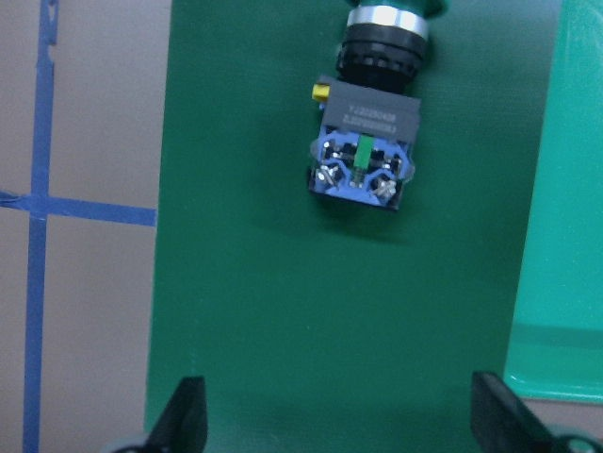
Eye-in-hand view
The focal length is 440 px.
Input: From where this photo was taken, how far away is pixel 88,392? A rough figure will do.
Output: 26 centimeters
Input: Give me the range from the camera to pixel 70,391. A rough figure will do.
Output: 26 centimeters
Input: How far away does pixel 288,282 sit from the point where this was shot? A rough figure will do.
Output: 18 centimeters
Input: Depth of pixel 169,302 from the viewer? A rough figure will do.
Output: 18 centimeters
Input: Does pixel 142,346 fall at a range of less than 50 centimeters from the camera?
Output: yes
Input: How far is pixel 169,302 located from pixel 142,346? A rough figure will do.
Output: 10 centimeters
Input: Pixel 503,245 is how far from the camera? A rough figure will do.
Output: 17 centimeters
